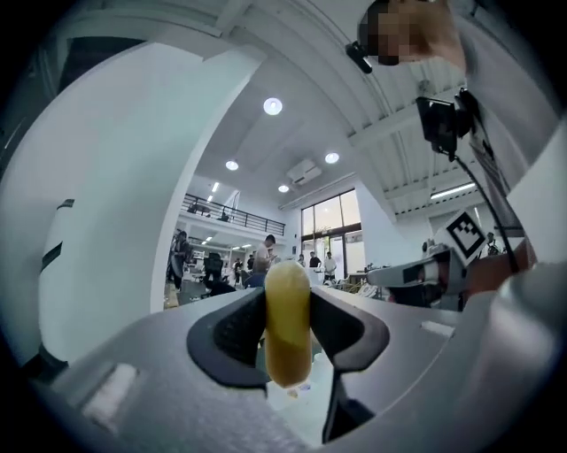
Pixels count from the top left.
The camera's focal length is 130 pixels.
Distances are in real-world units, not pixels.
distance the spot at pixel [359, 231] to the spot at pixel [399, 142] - 4.26 m
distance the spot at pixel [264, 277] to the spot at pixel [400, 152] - 2.99 m
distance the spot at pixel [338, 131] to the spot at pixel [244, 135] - 4.46 m
